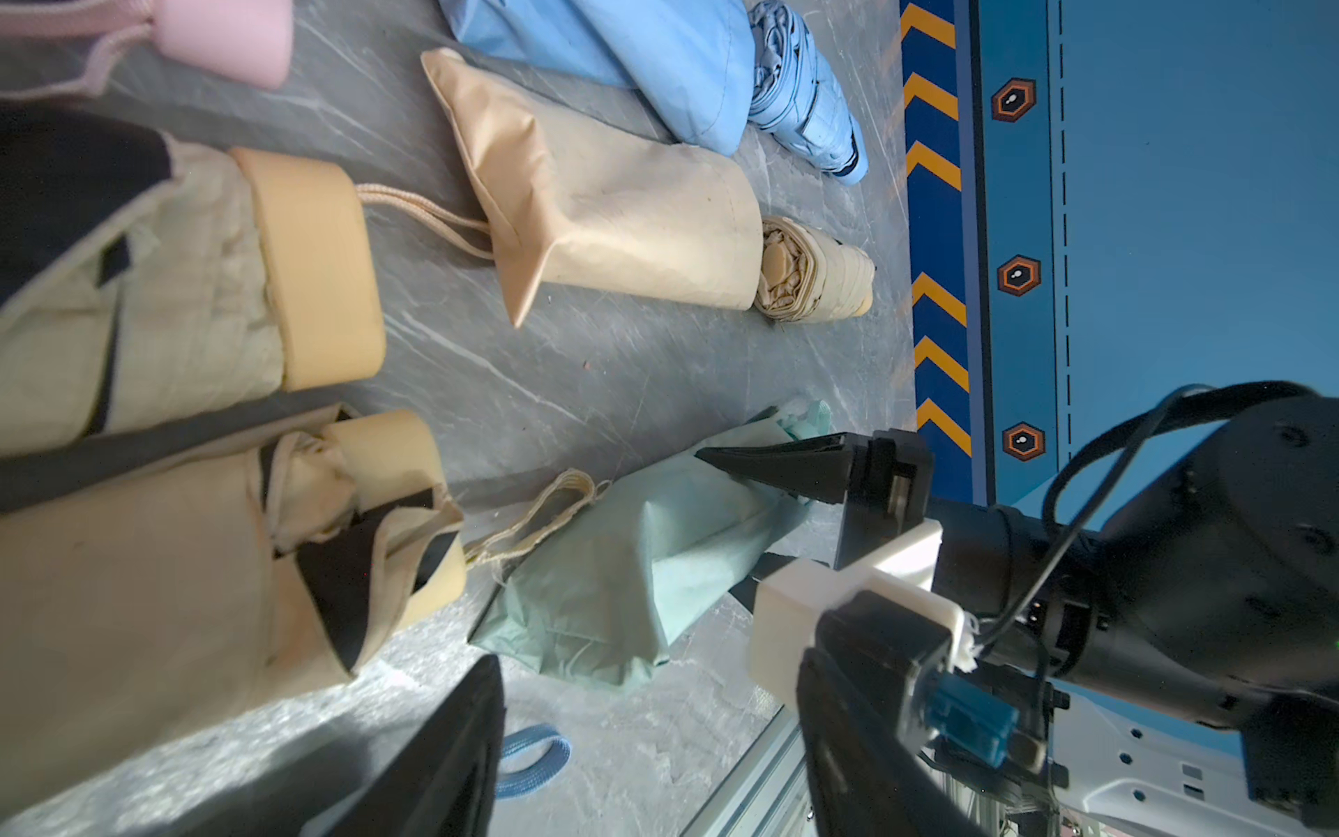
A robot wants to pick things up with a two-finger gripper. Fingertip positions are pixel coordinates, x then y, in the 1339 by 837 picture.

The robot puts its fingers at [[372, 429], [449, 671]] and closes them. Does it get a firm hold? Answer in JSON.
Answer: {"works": true}

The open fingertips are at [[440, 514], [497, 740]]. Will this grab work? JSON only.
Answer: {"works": false, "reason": "finger_hits_object"}

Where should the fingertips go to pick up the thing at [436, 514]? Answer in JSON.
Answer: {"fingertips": [[331, 481], [431, 642]]}

